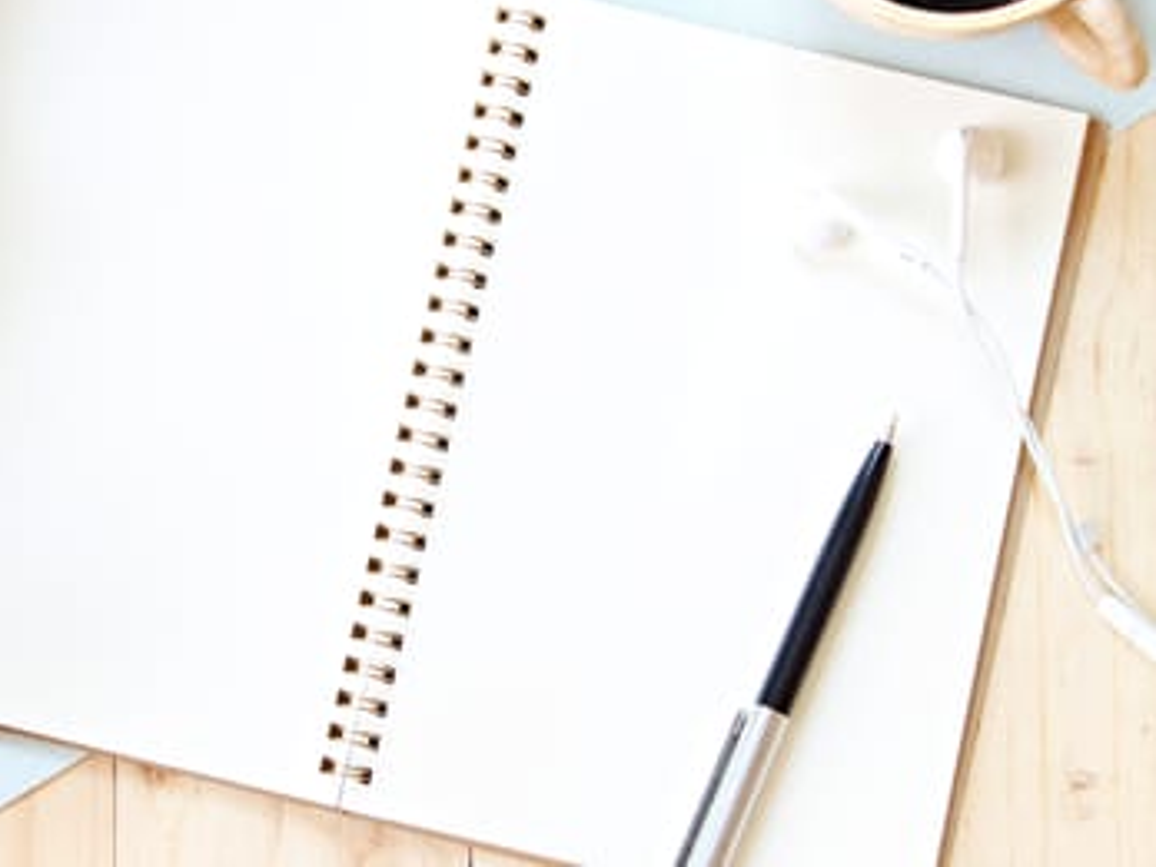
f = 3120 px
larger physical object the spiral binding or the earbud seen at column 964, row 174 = The spiral binding
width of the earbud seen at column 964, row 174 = 1.5 centimetres
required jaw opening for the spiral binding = 1.2 centimetres
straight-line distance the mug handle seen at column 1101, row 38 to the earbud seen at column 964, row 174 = 5.3 centimetres
